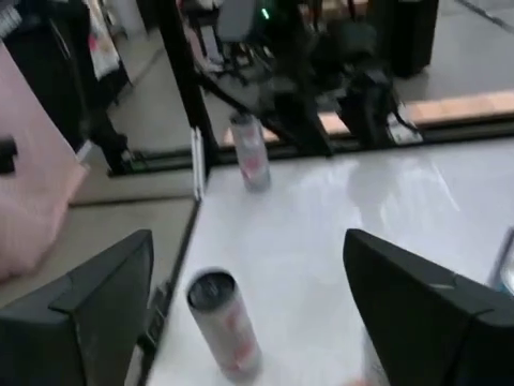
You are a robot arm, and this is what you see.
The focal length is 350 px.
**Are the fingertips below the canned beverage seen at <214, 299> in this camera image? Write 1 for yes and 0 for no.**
0

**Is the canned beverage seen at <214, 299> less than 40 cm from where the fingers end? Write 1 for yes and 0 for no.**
1

